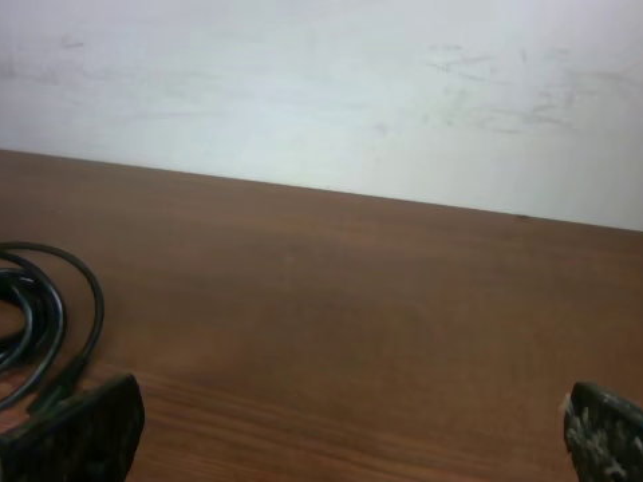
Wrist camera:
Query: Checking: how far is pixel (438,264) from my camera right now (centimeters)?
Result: 46.9 centimeters
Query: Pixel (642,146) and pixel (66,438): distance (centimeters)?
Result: 63.4 centimeters
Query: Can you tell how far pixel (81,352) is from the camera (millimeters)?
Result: 346 millimeters
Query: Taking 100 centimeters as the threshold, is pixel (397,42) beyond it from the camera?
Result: no
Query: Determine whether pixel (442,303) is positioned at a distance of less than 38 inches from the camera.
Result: yes
